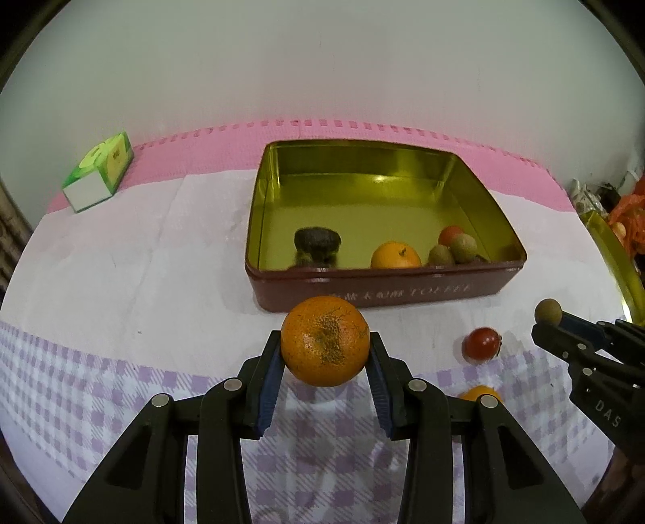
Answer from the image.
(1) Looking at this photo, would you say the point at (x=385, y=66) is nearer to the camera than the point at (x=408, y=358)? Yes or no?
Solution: No.
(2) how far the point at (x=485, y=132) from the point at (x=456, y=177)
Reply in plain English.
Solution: Roughly 10.1 inches in a straight line.
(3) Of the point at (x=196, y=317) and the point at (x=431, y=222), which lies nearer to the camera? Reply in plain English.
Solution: The point at (x=196, y=317) is closer.
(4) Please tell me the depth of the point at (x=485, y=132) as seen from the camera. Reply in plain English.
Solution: Depth: 14.4 inches.
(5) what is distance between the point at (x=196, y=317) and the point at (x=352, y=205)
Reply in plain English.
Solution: About 7.3 inches, straight-line.
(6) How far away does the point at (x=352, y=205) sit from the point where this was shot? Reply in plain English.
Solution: It's about 10.0 inches away.
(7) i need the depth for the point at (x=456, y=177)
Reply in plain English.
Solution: 10.3 inches or so.
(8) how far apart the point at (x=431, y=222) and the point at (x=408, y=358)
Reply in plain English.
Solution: Estimated: 6.0 inches.
